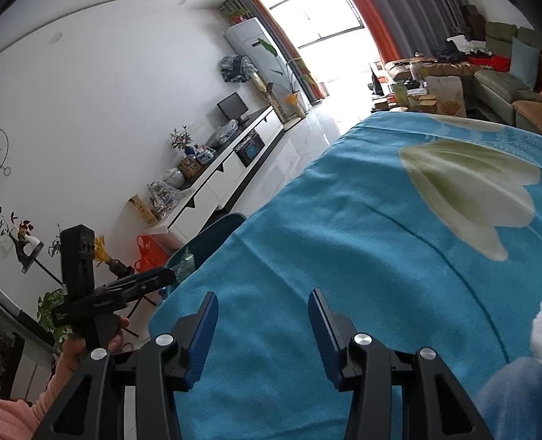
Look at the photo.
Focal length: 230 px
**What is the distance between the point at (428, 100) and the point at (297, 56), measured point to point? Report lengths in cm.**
296 cm

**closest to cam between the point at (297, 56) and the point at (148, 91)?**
the point at (148, 91)

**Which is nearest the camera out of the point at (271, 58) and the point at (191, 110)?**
the point at (191, 110)

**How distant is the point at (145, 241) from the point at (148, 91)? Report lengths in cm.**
145 cm

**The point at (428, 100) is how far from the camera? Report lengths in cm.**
66 cm

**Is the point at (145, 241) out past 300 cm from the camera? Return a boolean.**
false

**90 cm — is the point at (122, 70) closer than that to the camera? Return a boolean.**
false

